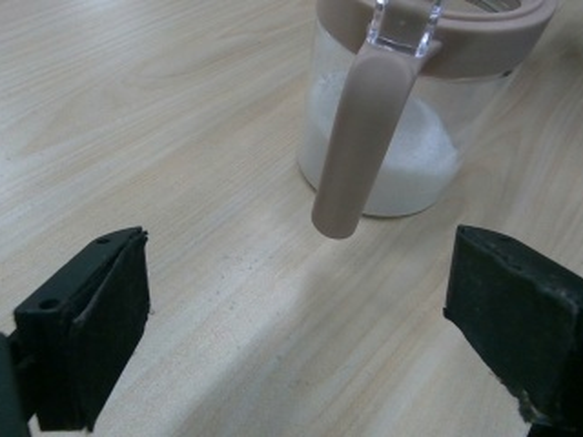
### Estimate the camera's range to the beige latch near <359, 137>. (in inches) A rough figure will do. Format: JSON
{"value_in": 5}

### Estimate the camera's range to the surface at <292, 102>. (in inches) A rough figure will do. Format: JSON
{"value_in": 9}

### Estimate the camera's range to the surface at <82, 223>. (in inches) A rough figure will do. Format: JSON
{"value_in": 7}

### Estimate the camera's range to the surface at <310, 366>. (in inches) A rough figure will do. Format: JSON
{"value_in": 5}

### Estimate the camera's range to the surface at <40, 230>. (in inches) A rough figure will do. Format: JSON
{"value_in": 6}

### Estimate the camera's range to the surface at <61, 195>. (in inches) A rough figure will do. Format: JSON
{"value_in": 7}

